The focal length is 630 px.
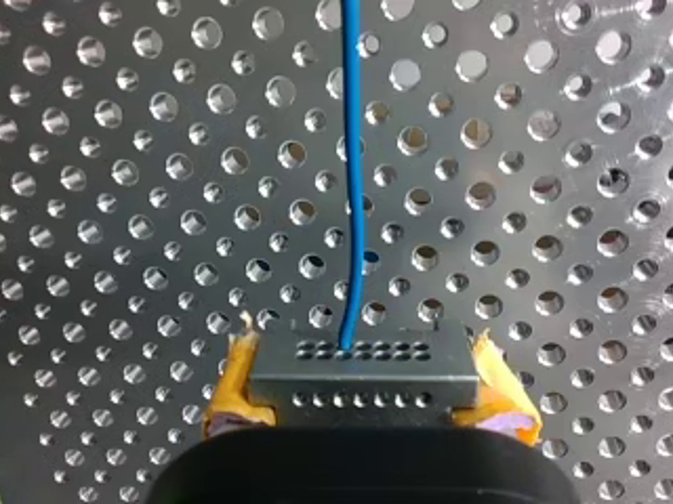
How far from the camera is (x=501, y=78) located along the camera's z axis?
0.191 m

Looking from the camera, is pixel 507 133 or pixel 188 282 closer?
pixel 507 133

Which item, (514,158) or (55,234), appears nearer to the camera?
(514,158)

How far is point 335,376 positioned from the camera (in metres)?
0.109

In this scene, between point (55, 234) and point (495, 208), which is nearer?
point (495, 208)

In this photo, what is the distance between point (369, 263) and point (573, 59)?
0.299 ft

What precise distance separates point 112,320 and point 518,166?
16.1 cm

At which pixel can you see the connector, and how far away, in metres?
(364, 370), 0.110 metres

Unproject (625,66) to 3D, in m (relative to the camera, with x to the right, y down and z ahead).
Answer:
(0.084, -0.054, 0.184)

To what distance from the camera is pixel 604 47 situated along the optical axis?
0.184 m

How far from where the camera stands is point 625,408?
0.224 metres

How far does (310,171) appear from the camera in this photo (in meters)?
0.212

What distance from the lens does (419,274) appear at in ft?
0.717

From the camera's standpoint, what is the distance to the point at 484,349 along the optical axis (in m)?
0.127

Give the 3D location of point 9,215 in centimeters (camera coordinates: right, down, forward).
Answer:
(-12.1, -1.4, 24.0)

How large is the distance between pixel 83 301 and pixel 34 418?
66 mm

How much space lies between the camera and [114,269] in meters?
0.239

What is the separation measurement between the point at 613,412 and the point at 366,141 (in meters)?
0.132
